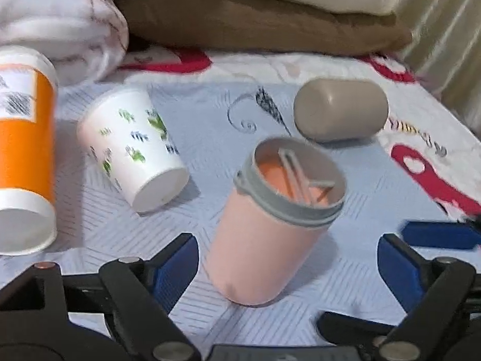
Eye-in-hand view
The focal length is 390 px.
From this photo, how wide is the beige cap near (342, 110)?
Something like 7.7 centimeters.

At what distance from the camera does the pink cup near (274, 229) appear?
Roughly 20.5 centimeters from the viewpoint.

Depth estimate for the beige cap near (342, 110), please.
About 43.6 centimeters from the camera.

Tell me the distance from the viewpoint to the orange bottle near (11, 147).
Its depth is about 19.8 centimeters.

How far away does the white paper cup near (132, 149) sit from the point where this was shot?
Maybe 26.5 centimeters.

